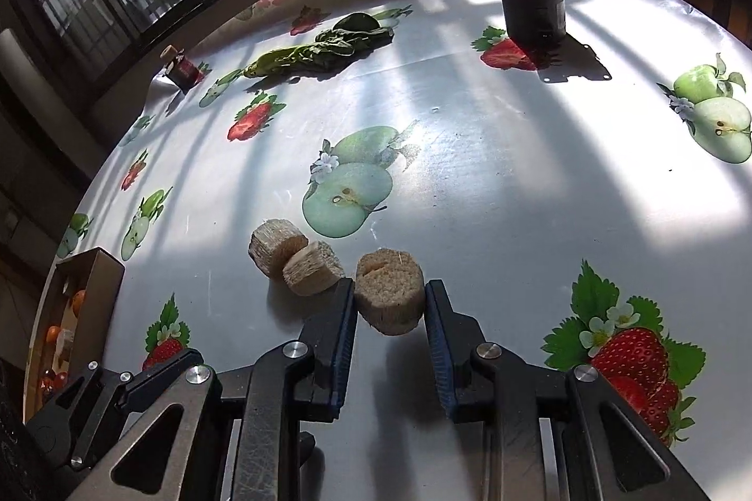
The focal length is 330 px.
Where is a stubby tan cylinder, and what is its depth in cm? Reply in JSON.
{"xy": [390, 297], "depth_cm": 10.5}
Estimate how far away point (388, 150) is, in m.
0.213
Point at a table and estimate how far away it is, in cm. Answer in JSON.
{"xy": [498, 182], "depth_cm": 16.9}
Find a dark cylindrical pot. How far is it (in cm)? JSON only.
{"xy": [532, 5], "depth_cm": 20.8}
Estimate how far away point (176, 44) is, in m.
1.091
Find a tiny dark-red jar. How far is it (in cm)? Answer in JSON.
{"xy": [181, 68], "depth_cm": 51.1}
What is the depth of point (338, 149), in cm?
23.1
